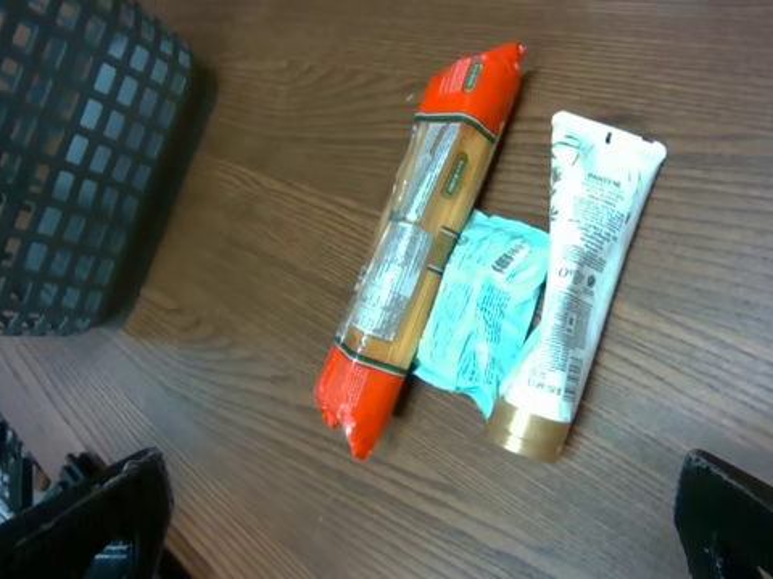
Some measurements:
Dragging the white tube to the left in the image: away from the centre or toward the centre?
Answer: Toward the centre.
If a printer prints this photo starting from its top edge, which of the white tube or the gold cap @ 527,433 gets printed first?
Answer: The white tube.
